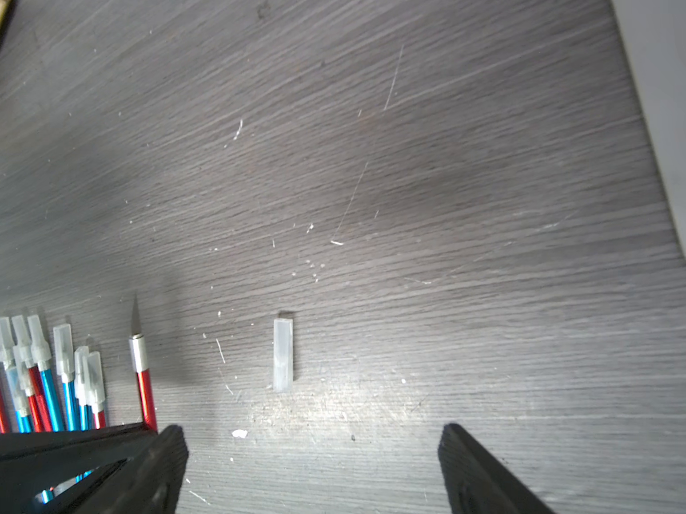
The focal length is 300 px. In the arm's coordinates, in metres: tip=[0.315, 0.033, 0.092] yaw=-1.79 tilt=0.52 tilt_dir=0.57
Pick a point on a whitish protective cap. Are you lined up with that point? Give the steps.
Whitish protective cap: pixel (62, 331)
Spot straight below the gripper: (375, 349)
Gap right in the image ~ -0.285 m
Gap up in the image ~ -0.022 m (measured in the arm's xy plane; from this camera angle, the point appears above the landing spot)
Image right, in the arm's axes = (cos(yaw), sin(yaw)) = (cos(-1.79), sin(-1.79)) = (-0.217, -0.976)
Image up, in the arm's axes = (-sin(yaw), cos(yaw)) = (0.976, -0.217)
Move = gap right * image right + gap up * image up = -0.285 * (-0.217, -0.976) + (-0.022) * (0.976, -0.217) = (0.040, 0.283) m
Goal = tip + move = (0.315, 0.033) + (0.040, 0.283) = (0.355, 0.316) m
Length of the move = sqrt(0.040**2 + 0.283**2) = 0.286 m
Lined up (within 0.02 m)? 0.286 >= 0.02, so no
